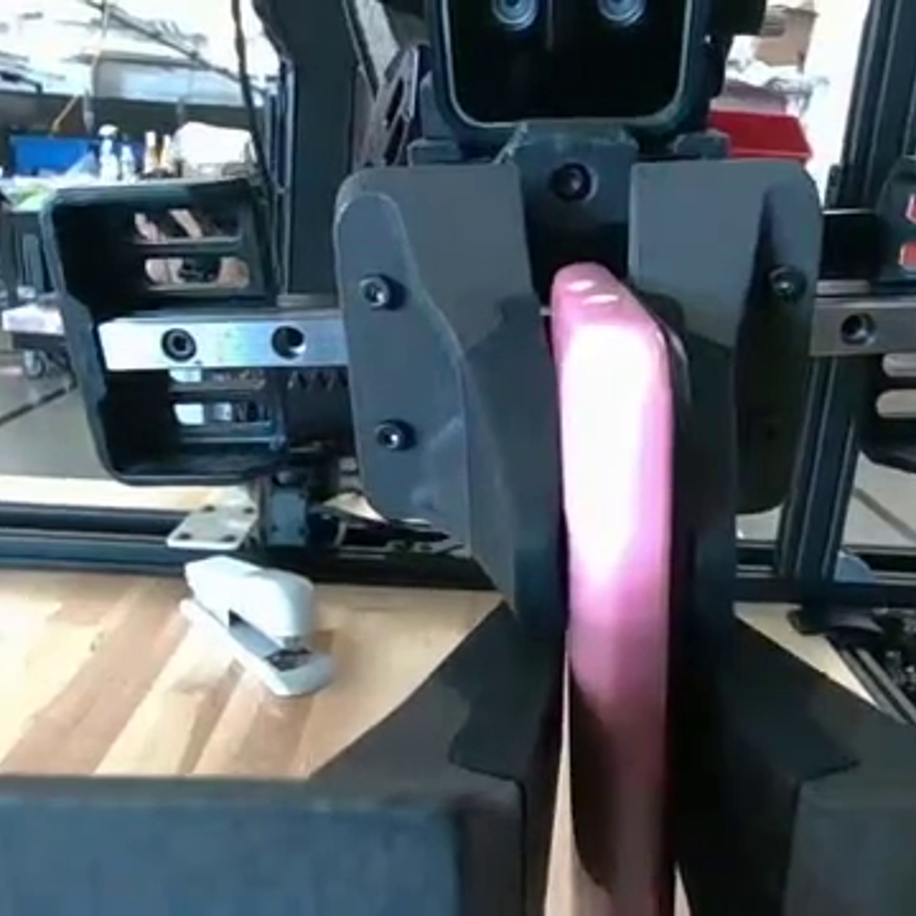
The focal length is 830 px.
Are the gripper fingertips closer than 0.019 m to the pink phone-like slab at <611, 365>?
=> no
